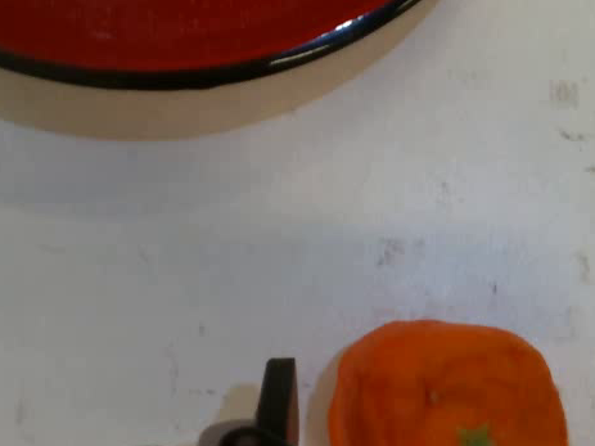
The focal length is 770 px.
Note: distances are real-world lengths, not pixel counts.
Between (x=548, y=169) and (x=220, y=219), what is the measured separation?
106 millimetres

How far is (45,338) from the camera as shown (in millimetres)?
235

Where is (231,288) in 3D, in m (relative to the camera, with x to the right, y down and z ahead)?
(-0.020, 0.020, 0.239)

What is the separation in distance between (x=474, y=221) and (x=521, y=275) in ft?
0.073

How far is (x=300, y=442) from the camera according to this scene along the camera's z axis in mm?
228

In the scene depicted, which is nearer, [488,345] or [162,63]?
[488,345]

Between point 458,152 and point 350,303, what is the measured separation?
0.198 feet

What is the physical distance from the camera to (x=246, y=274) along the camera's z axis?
0.787 feet

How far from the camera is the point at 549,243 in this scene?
243mm

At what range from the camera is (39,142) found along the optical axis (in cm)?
24.7

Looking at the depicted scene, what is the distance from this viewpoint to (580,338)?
238mm

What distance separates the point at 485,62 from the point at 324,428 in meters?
0.129

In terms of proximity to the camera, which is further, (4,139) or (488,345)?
(4,139)

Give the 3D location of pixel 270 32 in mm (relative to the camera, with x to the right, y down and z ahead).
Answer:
(-8, -59, 242)

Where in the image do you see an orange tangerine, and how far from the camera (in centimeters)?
(451, 409), 18.7 centimeters

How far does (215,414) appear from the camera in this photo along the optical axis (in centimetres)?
23.2

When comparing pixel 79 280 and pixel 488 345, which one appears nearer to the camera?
pixel 488 345

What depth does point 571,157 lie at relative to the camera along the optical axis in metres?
0.249

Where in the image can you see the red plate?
(143,1)
